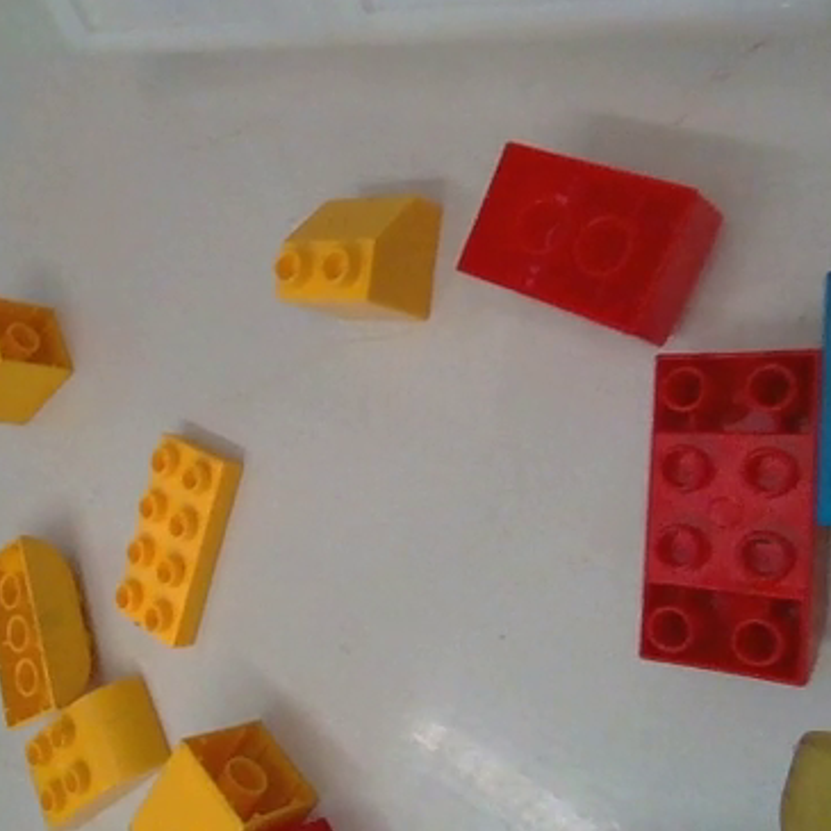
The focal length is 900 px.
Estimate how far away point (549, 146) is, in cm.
22.4
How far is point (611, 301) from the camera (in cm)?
18.9
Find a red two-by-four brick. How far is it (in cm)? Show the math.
Location: (734, 511)
Endpoints: (729, 672), (741, 354)
Span in the image = sqrt((741 - 729)^2 + (672 - 354)^2) = 318 px
Real span ≈ 6.2 cm
Depth = focal length * real span / span in the image = 900 * 6.2 / 318 = 17.5 cm
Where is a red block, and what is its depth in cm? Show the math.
Location: (590, 237)
Endpoints: (485, 196), (700, 277)
Span in the image = sqrt((700 - 485)^2 + (277 - 196)^2) = 230 px
Real span ≈ 5.1 cm
Depth = focal length * real span / span in the image = 900 * 5.1 / 230 = 20.0 cm
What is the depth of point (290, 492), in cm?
27.2
